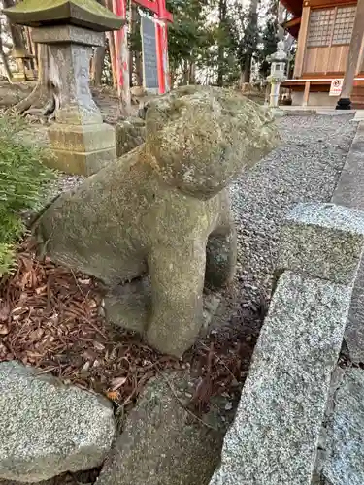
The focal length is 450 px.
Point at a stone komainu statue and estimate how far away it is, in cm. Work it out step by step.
Location: (162, 212)
Edges: (110, 313), (228, 92)
Size in pixels = √((228 − 110)² + (313 − 92)²) = 251 px
Real size ≈ 69.4 cm
Distance from the camera = focal length × real size ÷ size in pixels = 450 × 69.4 ÷ 251 = 124.4 cm
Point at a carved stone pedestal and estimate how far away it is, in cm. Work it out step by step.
Location: (76, 101)
Edges: (64, 25), (85, 175)
Size in pixels = √((85 − 64)² + (175 − 25)²) = 151 px
Real size ≈ 79.4 cm
Distance from the camera = focal length × real size ÷ size in pixels = 450 × 79.4 ÷ 151 = 236.6 cm
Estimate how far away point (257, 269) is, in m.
1.653
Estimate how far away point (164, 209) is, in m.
1.223
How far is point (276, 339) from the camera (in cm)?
116.8
